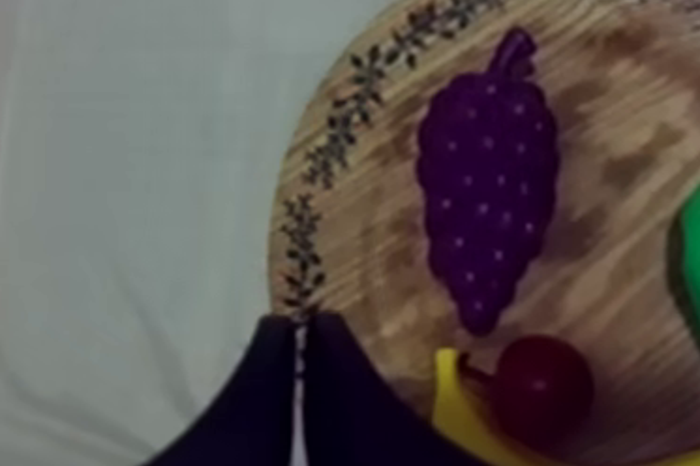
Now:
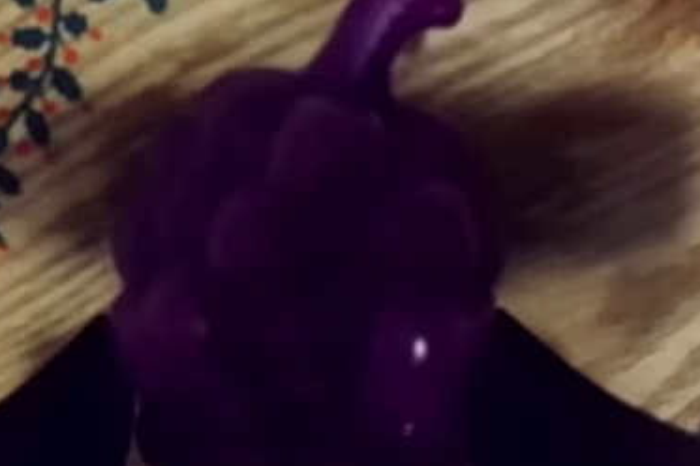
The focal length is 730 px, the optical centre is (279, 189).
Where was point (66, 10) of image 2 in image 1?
[375, 68]
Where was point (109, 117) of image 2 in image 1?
[394, 110]
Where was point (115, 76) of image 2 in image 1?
[395, 93]
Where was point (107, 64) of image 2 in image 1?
[392, 89]
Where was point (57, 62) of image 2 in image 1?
[372, 89]
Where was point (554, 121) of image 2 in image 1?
[569, 97]
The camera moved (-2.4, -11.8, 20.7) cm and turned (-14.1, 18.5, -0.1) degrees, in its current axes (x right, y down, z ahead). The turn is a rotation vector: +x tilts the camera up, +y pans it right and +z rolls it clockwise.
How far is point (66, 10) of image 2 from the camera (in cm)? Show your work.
Same point in image 1: (375, 68)
Lens distortion: too large to triangulate
Depth ≈ 14.3 cm
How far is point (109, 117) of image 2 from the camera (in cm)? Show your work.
Same point in image 1: (394, 110)
Lens distortion: small
With the camera's turn undone = (394, 110) rotated by (14.1, -18.5, 0.1) degrees = (155, -83)
Shift in y = -83 - 117 = -200 px
Pixels from centre = -83 - 189 = -272 px
Depth = (focal length · move down - pixels from centre · move ahead) / shift = (730 · (-11.8) - (-272) · 20.7) / (-200) = (-8614 - (-5630.4)) / (-200) = -2983.6 / (-200) = 14.9 cm
